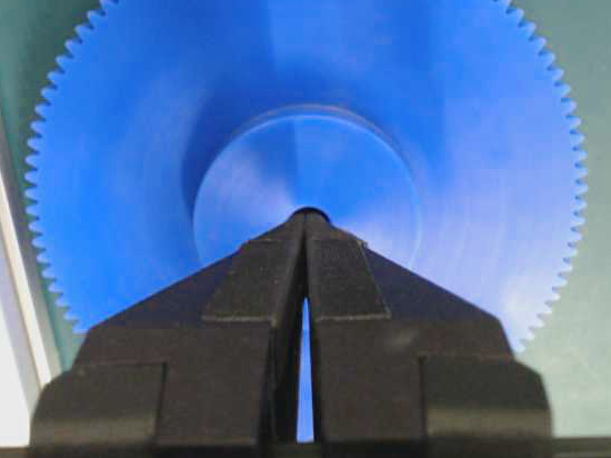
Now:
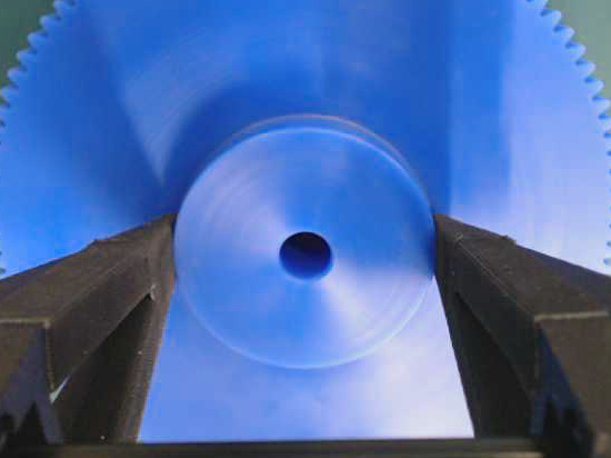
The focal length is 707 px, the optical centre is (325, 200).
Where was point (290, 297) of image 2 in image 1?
hidden
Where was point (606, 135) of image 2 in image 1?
[567, 116]
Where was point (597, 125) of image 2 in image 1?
[557, 108]
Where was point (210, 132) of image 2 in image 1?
[221, 125]
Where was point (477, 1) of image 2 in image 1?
[448, 0]
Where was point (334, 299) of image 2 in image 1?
hidden
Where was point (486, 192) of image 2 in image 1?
[466, 169]
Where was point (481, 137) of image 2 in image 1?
[459, 119]
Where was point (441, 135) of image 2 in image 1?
[424, 119]
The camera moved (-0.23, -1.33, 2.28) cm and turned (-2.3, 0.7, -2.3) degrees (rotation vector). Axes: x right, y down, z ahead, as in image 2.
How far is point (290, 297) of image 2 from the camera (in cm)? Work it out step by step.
Same point in image 1: hidden, so can't triangulate
Estimated depth ≈ 16.8 cm
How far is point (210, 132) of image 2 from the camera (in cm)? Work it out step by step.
Same point in image 1: (221, 125)
Lens distortion: small
Without the rotation = (221, 125) rotated by (2.3, -0.7, 2.3) degrees = (215, 92)
Disparity in y = 92 - 132 = -40 px
Pixels from centre = 92 - 200 = -108 px
Depth = (focal length * move down - pixels from centre * move ahead) / disparity = (707 * (-1.33) - (-108) * 2.28) / (-40) = (-940.31 - (-246.24)) / (-40) = -694.07 / (-40) = 17.4 cm
